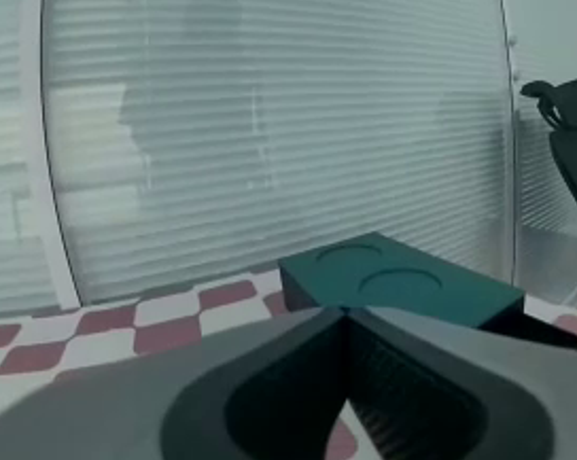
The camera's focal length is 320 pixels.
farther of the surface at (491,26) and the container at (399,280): The surface at (491,26).
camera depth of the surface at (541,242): 91.9 centimeters.
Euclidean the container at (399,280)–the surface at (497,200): 66.9 centimeters.
